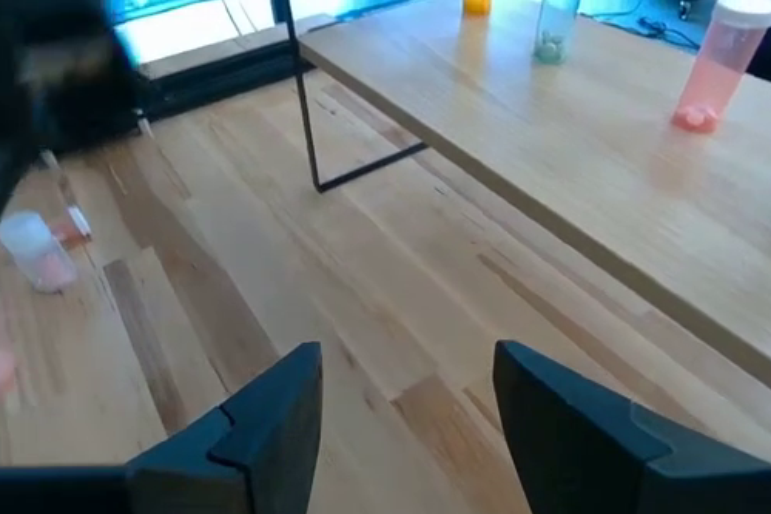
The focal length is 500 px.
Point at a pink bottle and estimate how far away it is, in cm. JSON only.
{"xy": [731, 25], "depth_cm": 23.1}
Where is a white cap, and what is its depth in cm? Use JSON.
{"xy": [25, 235], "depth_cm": 38.1}
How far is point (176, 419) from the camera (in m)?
0.33
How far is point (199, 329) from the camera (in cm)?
37.9
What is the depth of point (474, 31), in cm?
37.4
